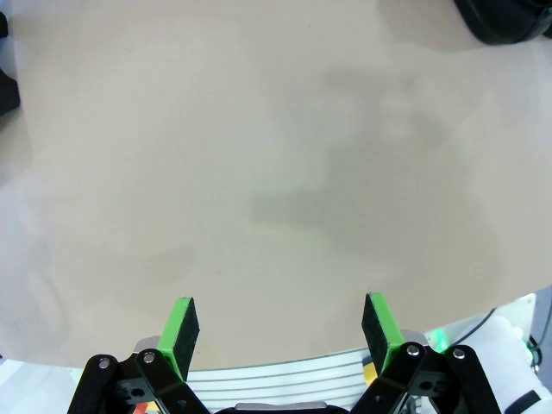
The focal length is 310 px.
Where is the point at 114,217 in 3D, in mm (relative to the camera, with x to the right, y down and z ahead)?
(-180, 5, 315)

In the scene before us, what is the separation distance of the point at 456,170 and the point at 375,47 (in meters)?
0.14

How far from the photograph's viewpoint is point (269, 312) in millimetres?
326

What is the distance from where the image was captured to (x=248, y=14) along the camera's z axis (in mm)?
241

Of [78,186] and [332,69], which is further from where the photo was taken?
[78,186]

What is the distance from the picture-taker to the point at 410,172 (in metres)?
0.27

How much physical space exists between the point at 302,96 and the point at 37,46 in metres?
0.34

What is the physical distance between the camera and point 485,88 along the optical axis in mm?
232

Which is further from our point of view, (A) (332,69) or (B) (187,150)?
(B) (187,150)

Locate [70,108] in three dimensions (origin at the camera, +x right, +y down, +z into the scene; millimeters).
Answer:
(-232, -118, 284)

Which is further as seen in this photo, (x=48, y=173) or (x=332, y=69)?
(x=48, y=173)

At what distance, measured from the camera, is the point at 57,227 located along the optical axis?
13.01 inches

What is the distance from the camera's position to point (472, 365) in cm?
7.7

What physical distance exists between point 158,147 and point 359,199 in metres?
0.20

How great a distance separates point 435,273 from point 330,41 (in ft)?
0.81

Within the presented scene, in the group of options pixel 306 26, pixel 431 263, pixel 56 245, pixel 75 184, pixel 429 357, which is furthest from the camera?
pixel 56 245

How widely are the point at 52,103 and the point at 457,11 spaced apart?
444 mm

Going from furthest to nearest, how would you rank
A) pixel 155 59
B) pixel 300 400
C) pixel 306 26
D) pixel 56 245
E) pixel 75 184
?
pixel 300 400, pixel 56 245, pixel 75 184, pixel 155 59, pixel 306 26

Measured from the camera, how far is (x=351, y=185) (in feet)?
0.91

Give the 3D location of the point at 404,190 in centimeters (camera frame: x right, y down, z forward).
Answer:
(11.8, -2.1, 27.2)

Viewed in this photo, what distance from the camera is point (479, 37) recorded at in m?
0.21

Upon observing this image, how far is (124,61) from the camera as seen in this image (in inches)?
10.38

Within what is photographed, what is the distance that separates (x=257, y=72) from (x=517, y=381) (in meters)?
0.51
